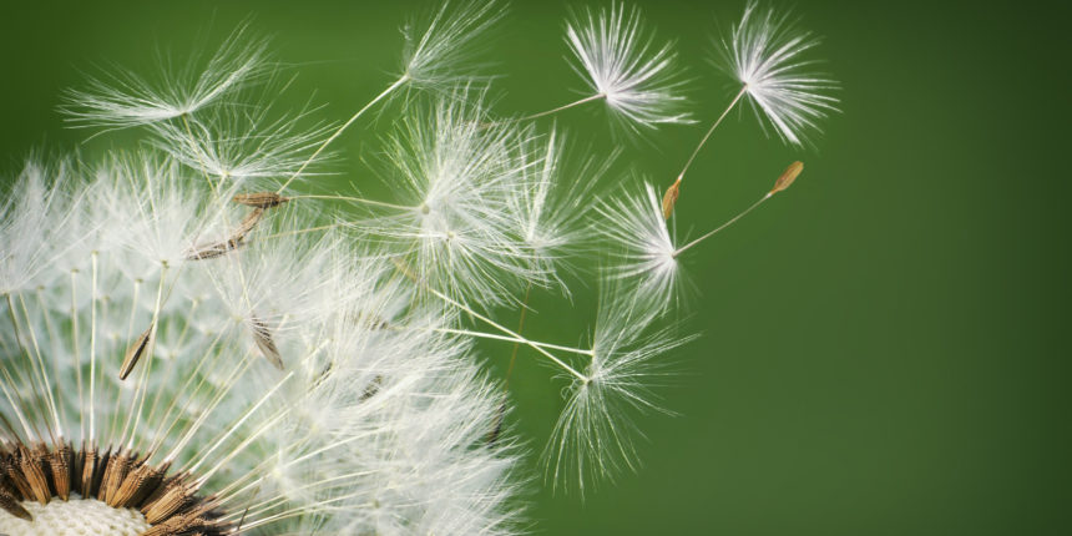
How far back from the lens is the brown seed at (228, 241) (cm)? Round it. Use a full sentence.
The z-distance from the camera to the brown seed at (228, 241) is 5cm.
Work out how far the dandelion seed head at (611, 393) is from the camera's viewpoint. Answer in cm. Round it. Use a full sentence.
In camera coordinates, the dandelion seed head at (611, 393) has a depth of 5cm.
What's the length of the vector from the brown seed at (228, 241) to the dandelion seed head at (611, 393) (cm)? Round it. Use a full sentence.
The segment joining the brown seed at (228, 241) and the dandelion seed head at (611, 393) has a length of 2cm.
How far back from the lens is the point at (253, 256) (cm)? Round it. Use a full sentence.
The depth of the point at (253, 256) is 5cm.
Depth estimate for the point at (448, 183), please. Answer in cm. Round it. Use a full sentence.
The point at (448, 183) lies at roughly 5cm from the camera.
